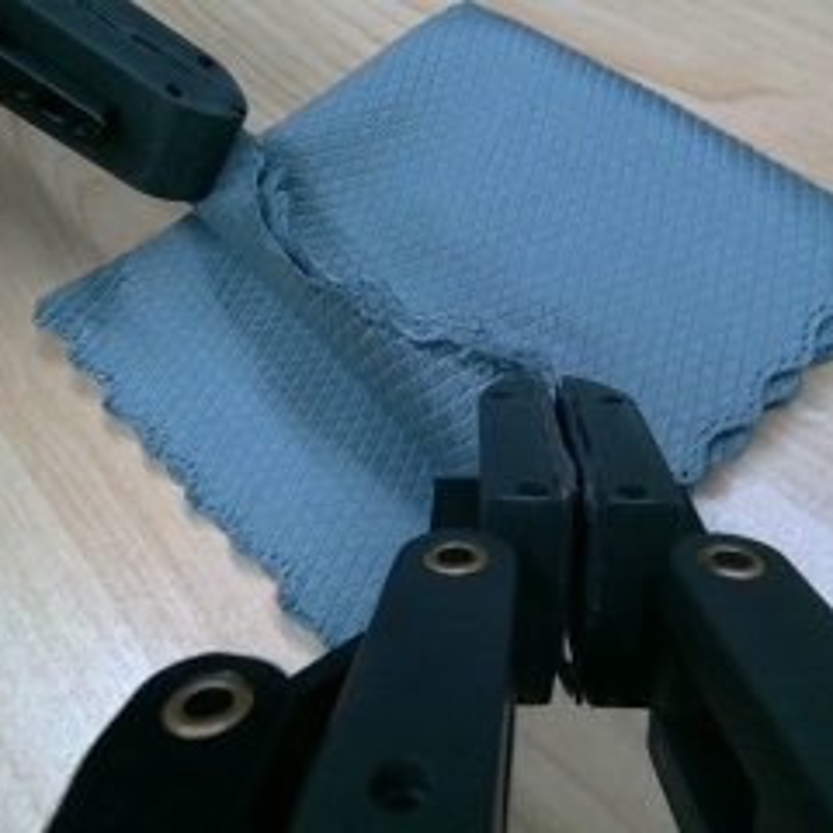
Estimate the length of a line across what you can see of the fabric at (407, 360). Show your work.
Real size ~ 12.2 cm
Opposite edges: (213, 516), (704, 124)
Size in pixels = sqrt((704 - 213)**2 + (516 - 124)**2) = 628 px
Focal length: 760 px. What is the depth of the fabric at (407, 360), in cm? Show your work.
Distance from the camera = focal length * real size / size in pixels = 760 * 12.2 / 628 = 14.8 cm
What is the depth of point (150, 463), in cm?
13.7
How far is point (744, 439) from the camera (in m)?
0.116
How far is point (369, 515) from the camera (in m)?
0.116
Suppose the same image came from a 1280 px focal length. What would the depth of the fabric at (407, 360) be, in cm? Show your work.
Distance from the camera = focal length * real size / size in pixels = 1280 * 12.2 / 628 = 24.9 cm
